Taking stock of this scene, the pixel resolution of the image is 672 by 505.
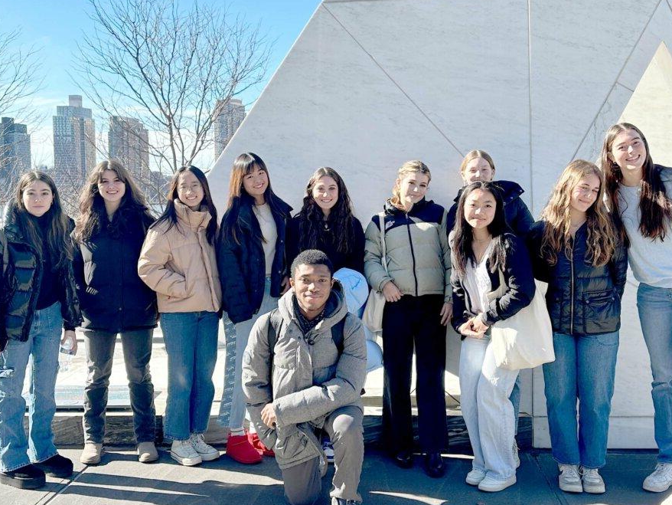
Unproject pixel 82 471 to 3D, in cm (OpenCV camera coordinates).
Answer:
(-152, 131, 412)

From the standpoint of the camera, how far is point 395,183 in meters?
4.54

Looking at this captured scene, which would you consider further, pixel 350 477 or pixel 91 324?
pixel 91 324

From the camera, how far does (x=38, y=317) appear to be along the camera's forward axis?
3.92 metres

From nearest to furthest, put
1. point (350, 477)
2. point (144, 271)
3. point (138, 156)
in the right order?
point (350, 477), point (144, 271), point (138, 156)

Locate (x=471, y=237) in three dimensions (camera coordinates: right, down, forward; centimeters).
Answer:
(77, -9, 383)

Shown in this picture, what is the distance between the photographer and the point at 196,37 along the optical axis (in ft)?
39.6

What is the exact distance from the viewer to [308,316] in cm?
352

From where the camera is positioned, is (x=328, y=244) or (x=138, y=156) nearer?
(x=328, y=244)

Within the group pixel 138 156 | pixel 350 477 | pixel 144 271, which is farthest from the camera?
pixel 138 156

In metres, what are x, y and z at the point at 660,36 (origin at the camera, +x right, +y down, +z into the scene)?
(2.25, -1.49, 4.57)

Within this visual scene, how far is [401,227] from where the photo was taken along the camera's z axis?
408 centimetres

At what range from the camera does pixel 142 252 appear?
4.02 m

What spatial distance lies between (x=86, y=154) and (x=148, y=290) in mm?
10509

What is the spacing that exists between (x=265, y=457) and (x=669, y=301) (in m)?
2.56

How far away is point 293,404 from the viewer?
3397mm

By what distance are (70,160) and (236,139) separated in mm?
10549

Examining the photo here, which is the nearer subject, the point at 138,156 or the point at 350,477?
the point at 350,477

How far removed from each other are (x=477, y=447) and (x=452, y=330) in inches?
39.1

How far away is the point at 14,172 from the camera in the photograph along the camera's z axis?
1443 cm

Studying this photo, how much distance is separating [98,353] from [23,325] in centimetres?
50

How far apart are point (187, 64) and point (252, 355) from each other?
9589 mm

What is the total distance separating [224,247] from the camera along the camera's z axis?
4.08 meters
